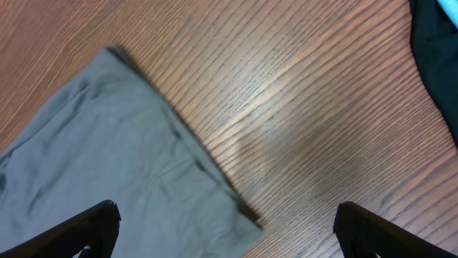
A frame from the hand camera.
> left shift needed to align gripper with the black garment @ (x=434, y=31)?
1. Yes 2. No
2.
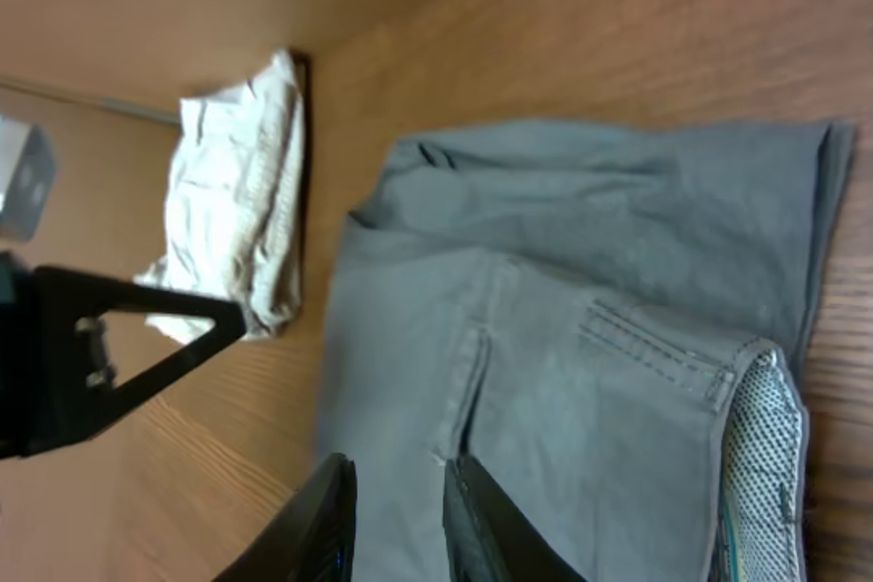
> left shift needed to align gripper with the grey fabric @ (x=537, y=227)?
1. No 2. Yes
1.
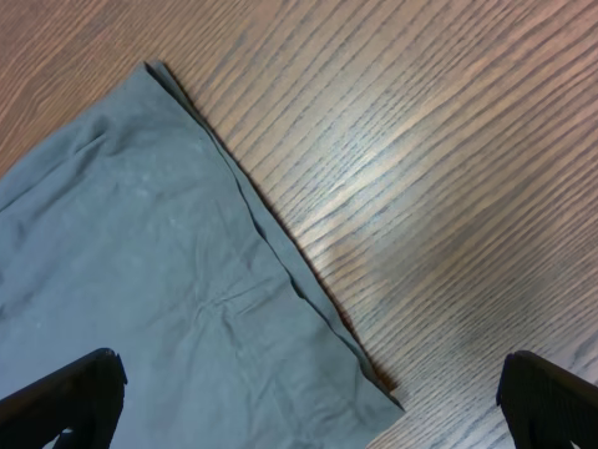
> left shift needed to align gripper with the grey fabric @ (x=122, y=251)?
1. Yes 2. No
1.
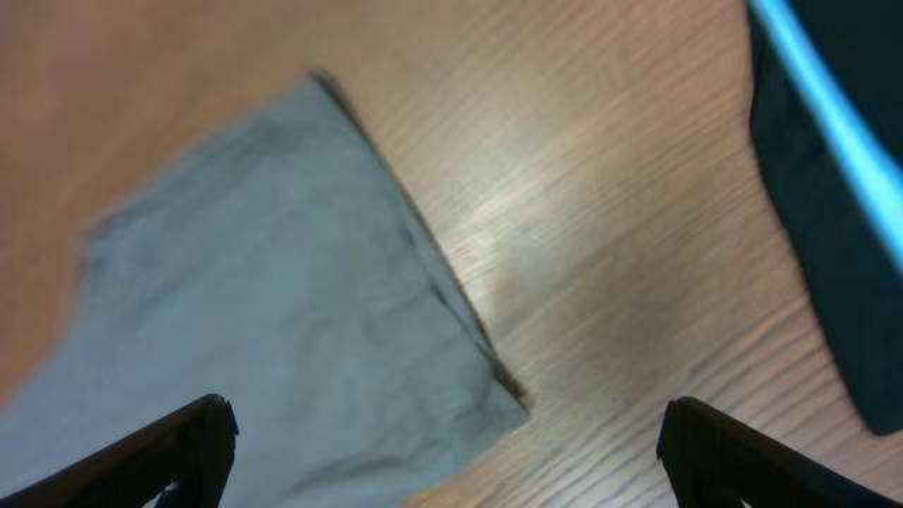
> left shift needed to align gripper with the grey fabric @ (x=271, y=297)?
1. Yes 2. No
1.
